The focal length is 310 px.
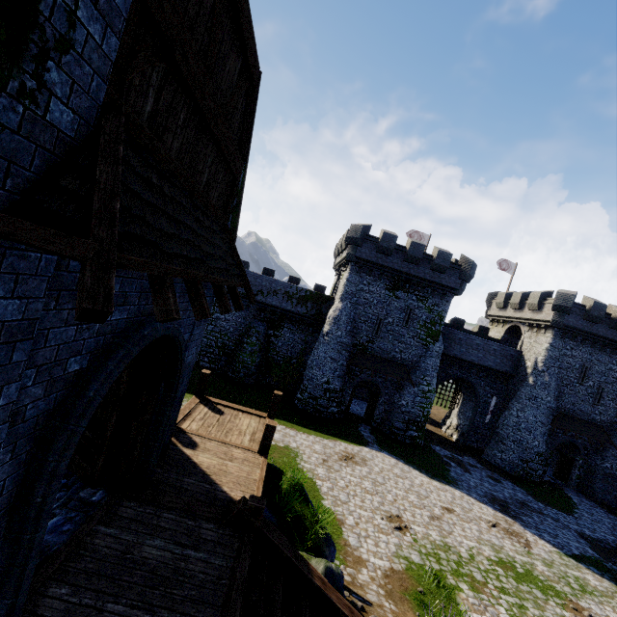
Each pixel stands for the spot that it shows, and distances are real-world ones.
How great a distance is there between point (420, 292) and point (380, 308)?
12.8 ft

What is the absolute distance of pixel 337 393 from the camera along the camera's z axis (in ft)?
89.6

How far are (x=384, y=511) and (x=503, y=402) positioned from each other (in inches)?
909

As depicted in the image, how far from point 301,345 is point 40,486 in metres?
27.8

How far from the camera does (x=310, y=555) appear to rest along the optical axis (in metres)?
8.01

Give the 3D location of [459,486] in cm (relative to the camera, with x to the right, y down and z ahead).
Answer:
(1055, 1244, 2158)

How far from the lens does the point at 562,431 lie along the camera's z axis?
28891mm

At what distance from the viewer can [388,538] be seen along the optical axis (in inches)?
537

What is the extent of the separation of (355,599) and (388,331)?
2058 centimetres

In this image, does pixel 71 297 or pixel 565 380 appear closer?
pixel 71 297

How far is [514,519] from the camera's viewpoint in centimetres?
1900

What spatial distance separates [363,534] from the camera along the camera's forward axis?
13.4 m

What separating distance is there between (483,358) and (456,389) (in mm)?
5548

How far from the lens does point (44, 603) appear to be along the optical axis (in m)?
4.14

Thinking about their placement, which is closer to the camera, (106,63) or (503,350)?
(106,63)

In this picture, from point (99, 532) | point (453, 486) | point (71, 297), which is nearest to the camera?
point (71, 297)

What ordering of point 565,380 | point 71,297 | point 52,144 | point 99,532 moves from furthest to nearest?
point 565,380 > point 99,532 > point 71,297 > point 52,144

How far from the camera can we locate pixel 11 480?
9.73 ft

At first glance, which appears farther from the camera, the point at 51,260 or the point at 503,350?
the point at 503,350

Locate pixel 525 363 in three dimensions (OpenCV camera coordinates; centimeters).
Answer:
(2153, 549, 3055)

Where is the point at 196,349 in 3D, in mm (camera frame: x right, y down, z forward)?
(-2851, 1040, 7832)

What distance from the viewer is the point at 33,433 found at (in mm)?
3064

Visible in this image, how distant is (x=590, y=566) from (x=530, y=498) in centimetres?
751
